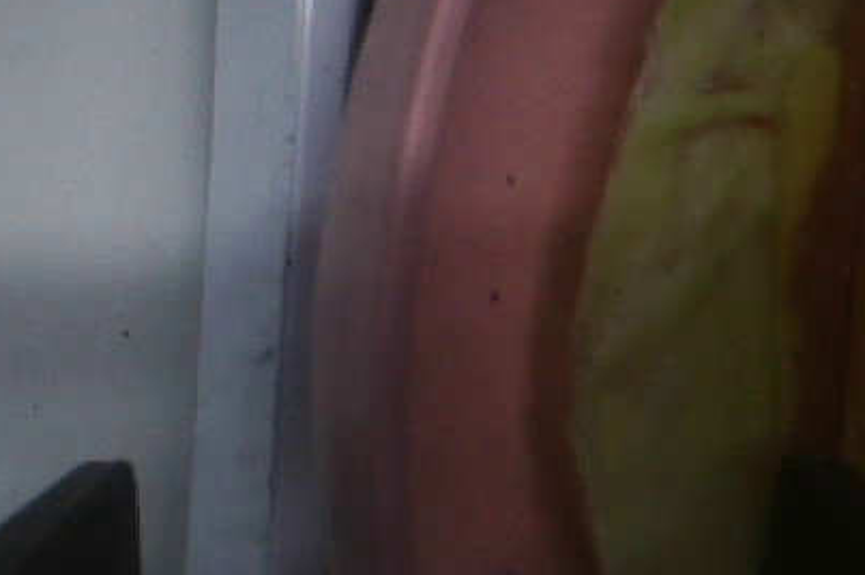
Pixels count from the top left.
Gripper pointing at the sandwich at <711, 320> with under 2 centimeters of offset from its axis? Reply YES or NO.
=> NO
